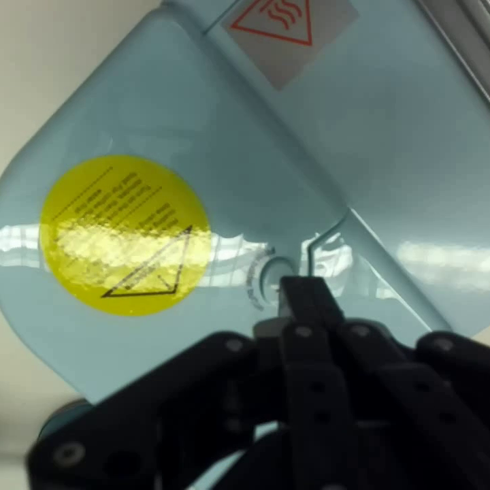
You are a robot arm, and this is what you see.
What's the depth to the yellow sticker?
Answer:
18.8 cm.
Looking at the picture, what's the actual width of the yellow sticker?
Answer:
6.6 cm.
